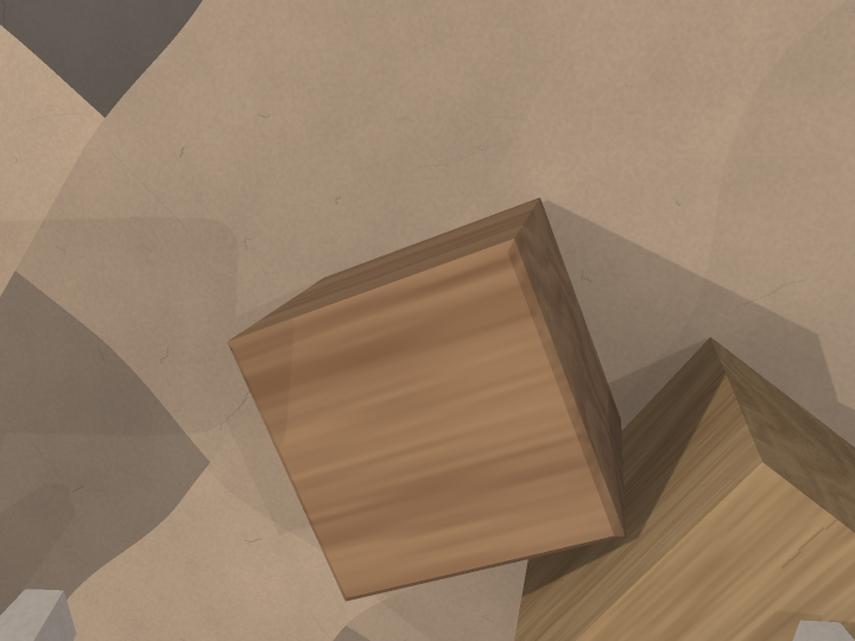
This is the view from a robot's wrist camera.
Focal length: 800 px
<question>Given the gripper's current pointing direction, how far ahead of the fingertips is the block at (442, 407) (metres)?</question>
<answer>about 0.022 metres</answer>
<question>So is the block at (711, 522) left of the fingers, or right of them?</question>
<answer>right</answer>
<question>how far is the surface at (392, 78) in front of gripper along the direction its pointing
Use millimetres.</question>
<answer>about 76 millimetres</answer>
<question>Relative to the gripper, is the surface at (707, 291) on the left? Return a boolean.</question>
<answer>false</answer>
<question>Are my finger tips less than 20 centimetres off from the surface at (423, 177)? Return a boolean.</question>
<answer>true</answer>
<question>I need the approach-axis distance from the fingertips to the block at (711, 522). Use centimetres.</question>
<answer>about 0.7 centimetres</answer>
